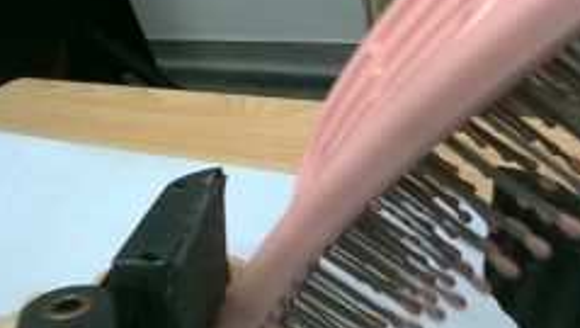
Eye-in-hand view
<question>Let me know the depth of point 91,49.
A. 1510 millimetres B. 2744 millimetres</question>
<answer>A</answer>
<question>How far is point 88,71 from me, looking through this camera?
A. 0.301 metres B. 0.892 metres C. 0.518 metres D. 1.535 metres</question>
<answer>D</answer>
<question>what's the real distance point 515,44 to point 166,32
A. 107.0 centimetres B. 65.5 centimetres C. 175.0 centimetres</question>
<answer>C</answer>
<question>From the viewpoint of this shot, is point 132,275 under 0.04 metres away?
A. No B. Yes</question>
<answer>A</answer>
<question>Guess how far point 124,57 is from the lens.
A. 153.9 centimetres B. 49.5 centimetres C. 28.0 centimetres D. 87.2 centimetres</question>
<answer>A</answer>
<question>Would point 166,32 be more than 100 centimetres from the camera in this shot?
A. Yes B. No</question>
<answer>A</answer>
